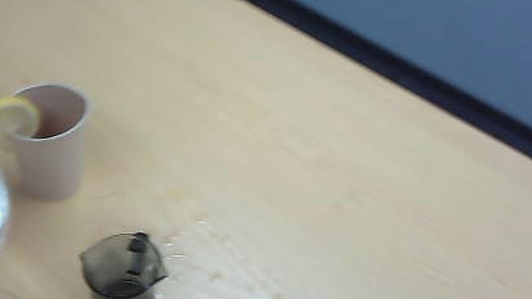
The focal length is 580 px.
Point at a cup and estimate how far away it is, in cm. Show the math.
Location: (50, 157)
Endpoints: (41, 198), (55, 83)
Size in the image = sqrt((55 - 41)**2 + (198 - 83)**2) = 116 px
Actual size ~ 10.8 cm
Distance = focal length * actual size / size in the image = 580 * 10.8 / 116 = 54.0 cm
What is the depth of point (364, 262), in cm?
54.8
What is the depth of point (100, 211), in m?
0.56
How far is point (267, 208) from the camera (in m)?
0.58
